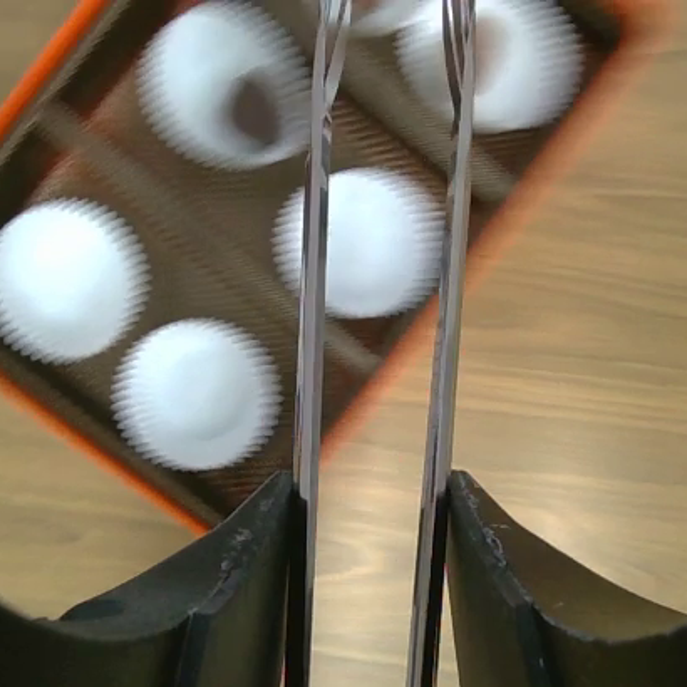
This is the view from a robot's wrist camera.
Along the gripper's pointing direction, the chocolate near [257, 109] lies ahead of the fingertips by 231 millimeters.
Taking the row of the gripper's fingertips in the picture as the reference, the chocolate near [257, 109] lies above it.
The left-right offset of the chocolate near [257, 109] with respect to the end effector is 56 millimeters to the left.
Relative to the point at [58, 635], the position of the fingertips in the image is higher.
